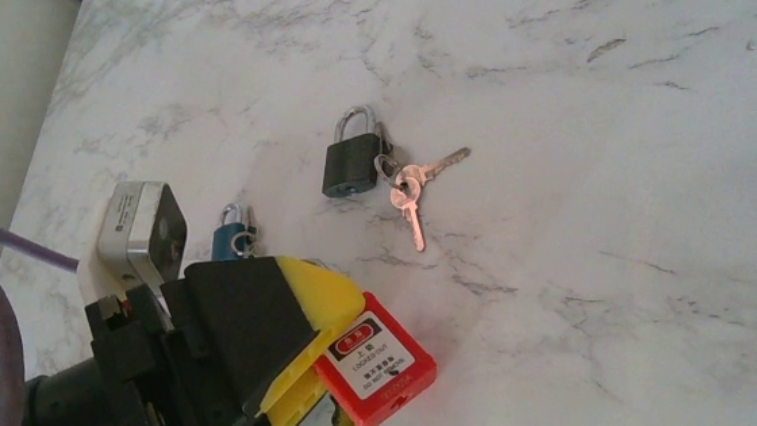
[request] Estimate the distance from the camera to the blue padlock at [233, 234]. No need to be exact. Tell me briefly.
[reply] It's 13 in away.
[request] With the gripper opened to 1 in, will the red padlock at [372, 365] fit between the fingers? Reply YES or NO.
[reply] NO.
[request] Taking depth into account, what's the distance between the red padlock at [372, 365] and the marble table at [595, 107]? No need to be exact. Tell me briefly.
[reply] About 5 in, straight-line.
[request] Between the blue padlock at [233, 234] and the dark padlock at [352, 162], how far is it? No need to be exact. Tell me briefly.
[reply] Best guess: 4 in.
